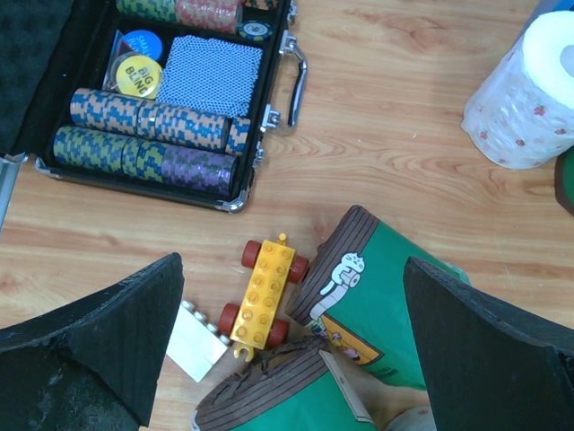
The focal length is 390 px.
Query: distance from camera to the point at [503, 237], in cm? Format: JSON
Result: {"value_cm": 40.7}
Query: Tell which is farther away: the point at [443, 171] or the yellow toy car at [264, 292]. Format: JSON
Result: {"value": "point at [443, 171]"}
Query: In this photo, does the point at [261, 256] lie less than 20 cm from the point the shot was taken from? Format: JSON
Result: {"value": false}
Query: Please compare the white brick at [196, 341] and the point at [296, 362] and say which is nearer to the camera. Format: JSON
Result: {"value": "point at [296, 362]"}
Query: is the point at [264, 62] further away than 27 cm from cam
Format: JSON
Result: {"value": true}
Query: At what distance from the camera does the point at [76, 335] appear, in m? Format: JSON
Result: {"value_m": 0.076}
